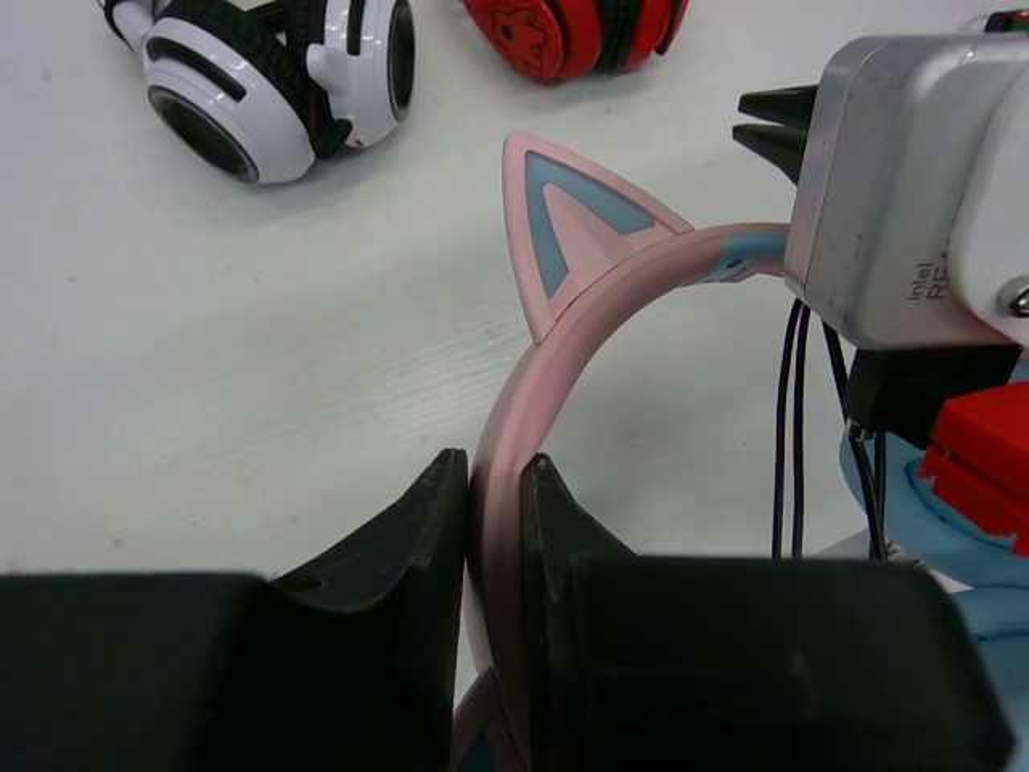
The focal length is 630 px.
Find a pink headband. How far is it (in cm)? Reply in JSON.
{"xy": [598, 248], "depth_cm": 14.7}
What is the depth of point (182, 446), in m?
0.351
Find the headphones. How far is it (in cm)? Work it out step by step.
Location: (549, 39)
Opposite edges: (487, 40), (672, 40)
Span in the image = 672 - 487 = 185 px
Real span ≈ 11.8 cm
Depth = focal length * real span / span in the image = 630 * 11.8 / 185 = 40.2 cm
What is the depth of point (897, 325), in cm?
8.7
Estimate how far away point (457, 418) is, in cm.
38.0
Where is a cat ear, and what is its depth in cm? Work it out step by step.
Location: (576, 217)
Opposite edges: (506, 139), (604, 272)
Span in the image = sqrt((604 - 506)^2 + (272 - 139)^2) = 165 px
Real span ≈ 3.8 cm
Depth = focal length * real span / span in the image = 630 * 3.8 / 165 = 14.5 cm
